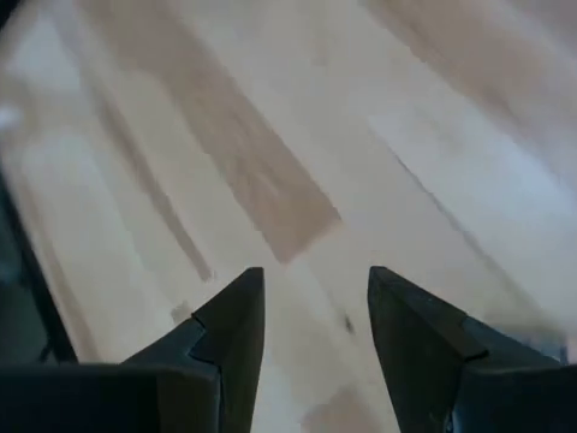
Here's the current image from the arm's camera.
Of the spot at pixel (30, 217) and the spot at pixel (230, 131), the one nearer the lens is the spot at pixel (230, 131).
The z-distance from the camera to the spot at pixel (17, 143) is 37.5 centimeters.
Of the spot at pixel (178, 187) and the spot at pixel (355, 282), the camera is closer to the spot at pixel (355, 282).
